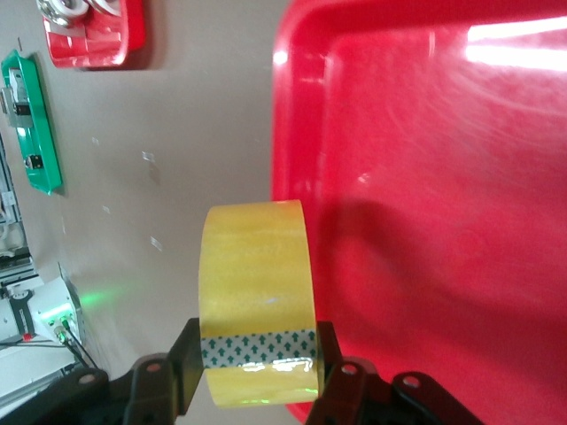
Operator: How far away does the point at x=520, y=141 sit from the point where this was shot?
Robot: It's about 0.164 m away.
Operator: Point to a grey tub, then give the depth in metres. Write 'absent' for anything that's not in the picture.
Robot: absent
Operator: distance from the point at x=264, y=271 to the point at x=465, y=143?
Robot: Best guess: 0.127 m.
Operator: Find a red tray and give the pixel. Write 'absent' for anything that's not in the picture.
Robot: x=443, y=222
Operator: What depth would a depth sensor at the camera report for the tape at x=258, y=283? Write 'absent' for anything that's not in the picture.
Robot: I'd say 0.141 m.
